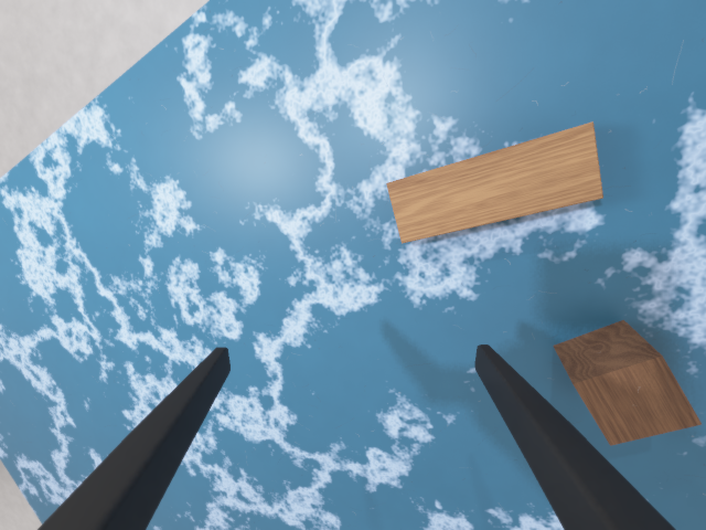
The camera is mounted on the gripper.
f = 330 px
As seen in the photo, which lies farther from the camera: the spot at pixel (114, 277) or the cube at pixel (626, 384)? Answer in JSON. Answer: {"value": "spot at pixel (114, 277)"}
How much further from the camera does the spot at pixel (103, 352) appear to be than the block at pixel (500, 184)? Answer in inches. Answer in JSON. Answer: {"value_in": 7.7}
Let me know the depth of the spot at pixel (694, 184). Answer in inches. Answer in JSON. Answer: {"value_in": 7.2}
